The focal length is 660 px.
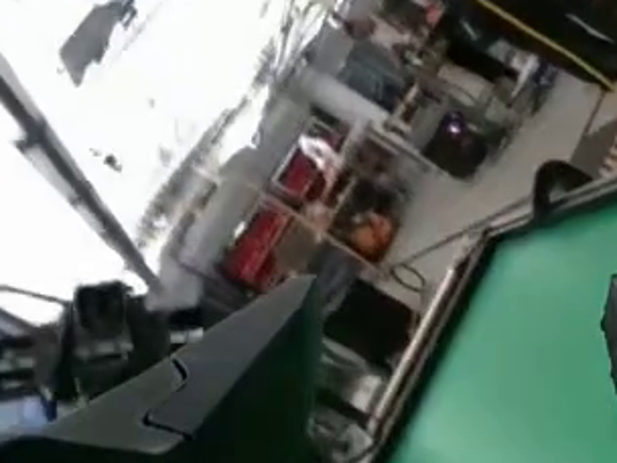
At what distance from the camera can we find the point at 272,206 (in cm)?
430.4

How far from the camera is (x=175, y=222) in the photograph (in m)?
4.325

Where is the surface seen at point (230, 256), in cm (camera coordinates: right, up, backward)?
(-47.7, -15.5, -430.2)

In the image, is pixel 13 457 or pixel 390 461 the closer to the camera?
pixel 13 457

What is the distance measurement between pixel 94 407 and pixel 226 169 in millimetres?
4314

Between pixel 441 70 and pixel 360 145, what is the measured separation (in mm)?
815

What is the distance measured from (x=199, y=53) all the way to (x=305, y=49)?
0.667m

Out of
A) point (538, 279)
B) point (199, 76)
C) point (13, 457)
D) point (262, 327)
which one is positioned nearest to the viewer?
point (13, 457)

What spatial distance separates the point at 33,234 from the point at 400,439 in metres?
3.707

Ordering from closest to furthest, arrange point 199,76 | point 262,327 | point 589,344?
point 262,327 → point 589,344 → point 199,76

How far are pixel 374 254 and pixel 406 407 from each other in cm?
363.0

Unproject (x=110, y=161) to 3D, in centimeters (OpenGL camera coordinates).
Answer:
(-116.5, 42.6, -411.0)

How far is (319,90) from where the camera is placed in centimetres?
427.9

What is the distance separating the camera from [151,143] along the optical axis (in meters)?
4.197

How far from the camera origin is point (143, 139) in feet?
13.629

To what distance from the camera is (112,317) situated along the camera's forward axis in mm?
615

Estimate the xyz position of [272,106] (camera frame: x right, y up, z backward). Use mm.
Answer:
(-219, 819, -4336)

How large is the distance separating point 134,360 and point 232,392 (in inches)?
22.36

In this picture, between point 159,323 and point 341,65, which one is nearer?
point 159,323

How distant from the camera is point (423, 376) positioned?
734mm

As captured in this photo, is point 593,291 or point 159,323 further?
point 159,323

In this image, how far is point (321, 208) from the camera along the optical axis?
14.033ft

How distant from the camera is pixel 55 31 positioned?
11.251 ft
